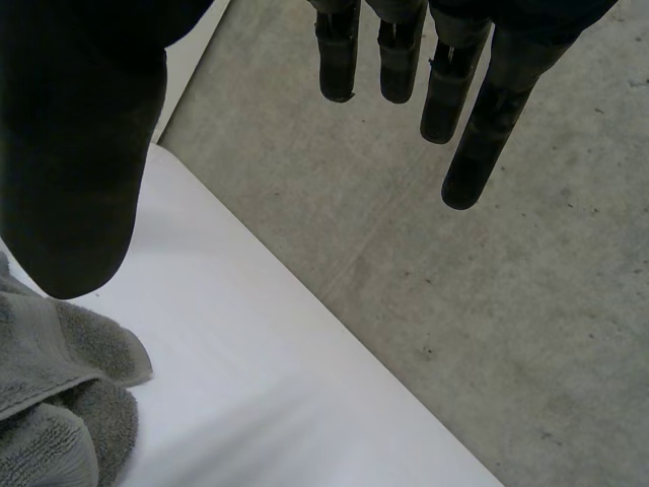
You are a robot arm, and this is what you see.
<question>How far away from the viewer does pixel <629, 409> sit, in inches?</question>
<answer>21.4 inches</answer>
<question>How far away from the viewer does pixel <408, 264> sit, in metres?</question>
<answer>0.692 metres</answer>
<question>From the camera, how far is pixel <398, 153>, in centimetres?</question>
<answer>69.9 centimetres</answer>
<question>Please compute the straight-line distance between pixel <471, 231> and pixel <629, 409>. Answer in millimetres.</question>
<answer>321 millimetres</answer>
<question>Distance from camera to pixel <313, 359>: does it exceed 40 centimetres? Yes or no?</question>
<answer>yes</answer>
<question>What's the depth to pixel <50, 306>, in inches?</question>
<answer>13.2 inches</answer>
